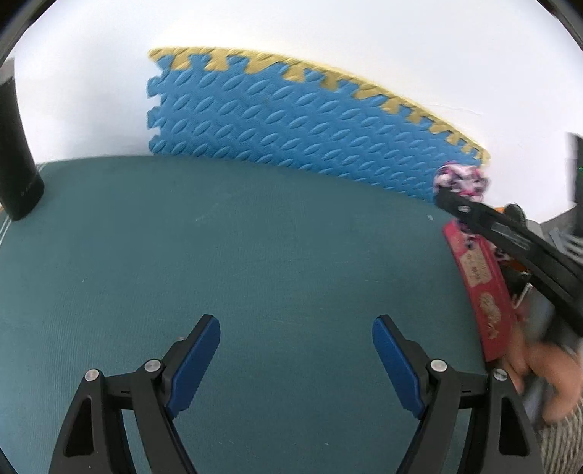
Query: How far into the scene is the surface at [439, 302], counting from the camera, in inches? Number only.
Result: 8.8
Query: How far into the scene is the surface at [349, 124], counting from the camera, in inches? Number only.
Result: 11.4
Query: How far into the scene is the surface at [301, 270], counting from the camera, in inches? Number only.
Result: 7.9
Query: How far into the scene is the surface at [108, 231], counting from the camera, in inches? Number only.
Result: 6.6
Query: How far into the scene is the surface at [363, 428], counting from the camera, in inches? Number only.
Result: 5.1
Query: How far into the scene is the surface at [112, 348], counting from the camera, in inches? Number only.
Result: 4.6
